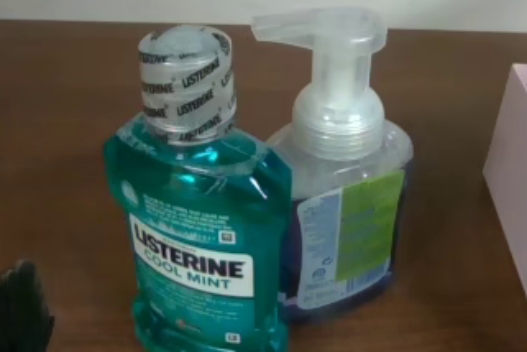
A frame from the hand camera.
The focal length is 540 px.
[request] Is the gripper pointing at the pump soap bottle near (343, 199) tightly enough, meaning within 3 cm?
[reply] No.
[request] How far should I advance the hand so its fingertips are level with the teal Listerine bottle near (196, 255)? [cm] Just the number.
[reply] 8.4
[request] How far in front of the tool tip does the pump soap bottle near (343, 199) sit along the approach axis, ignoring sideways offset? [cm] Just the number.
[reply] 12.4
